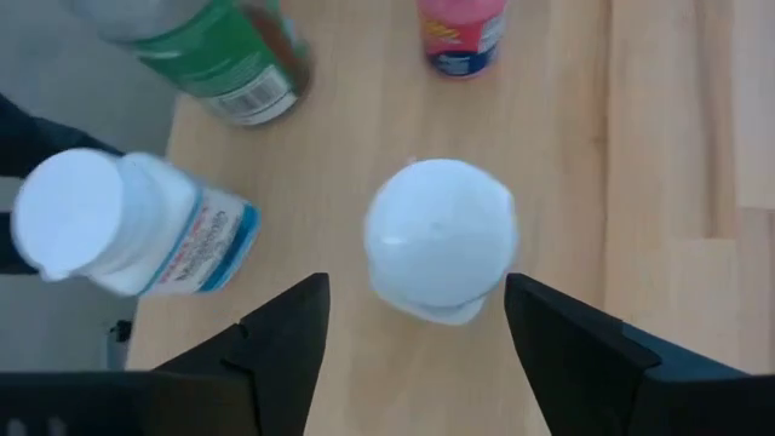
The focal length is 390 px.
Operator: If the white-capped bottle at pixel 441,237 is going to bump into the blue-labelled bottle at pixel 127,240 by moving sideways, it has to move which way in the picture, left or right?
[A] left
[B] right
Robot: A
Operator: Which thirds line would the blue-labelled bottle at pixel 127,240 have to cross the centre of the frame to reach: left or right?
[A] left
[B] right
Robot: B
